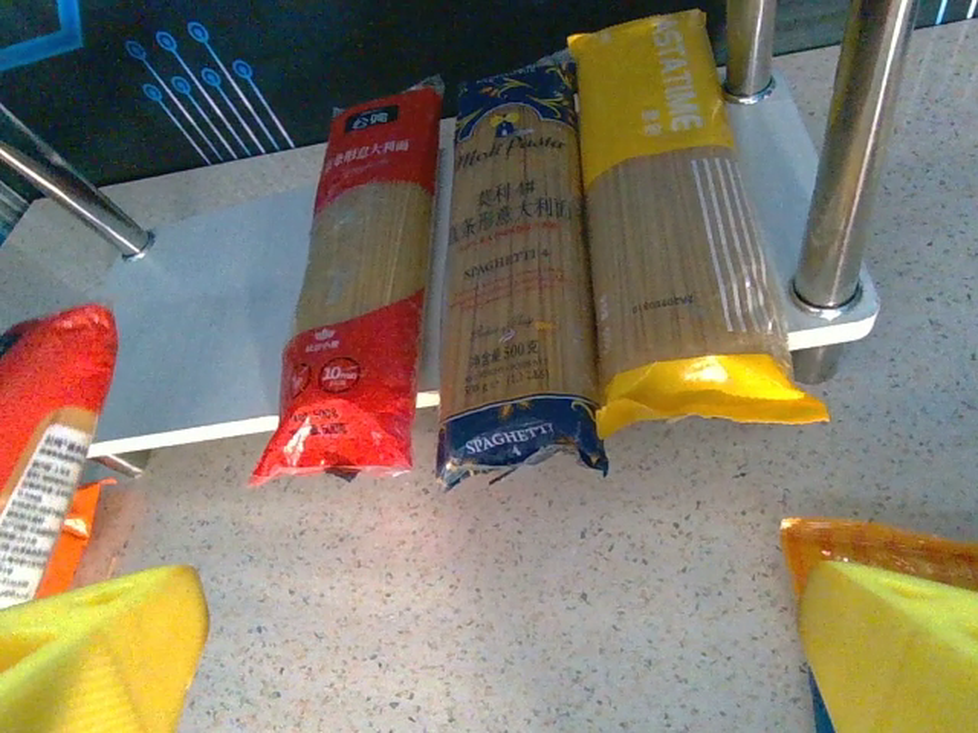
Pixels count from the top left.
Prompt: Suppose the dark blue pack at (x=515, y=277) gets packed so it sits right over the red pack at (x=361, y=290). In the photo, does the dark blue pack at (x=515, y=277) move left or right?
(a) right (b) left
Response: b

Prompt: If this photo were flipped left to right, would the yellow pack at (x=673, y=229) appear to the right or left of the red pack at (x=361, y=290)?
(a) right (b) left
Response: b

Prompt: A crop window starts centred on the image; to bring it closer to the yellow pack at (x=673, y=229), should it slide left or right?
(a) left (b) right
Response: b

